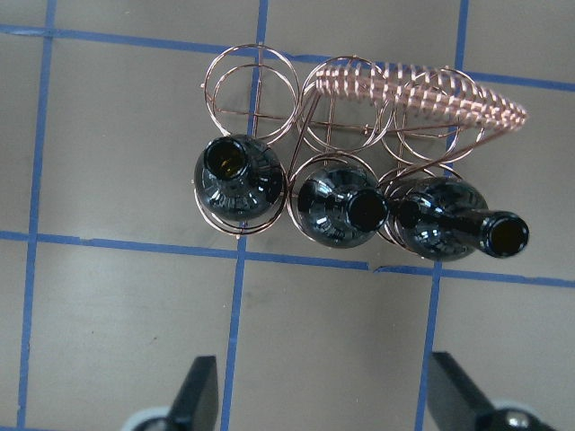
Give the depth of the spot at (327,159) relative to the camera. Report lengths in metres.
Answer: 0.485
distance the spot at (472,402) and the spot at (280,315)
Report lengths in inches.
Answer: 15.6
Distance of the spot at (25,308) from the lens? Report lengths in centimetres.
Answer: 48.8
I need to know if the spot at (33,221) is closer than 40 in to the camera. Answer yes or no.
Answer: Yes
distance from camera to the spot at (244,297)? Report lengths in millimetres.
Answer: 496
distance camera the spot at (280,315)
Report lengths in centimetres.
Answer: 49.9
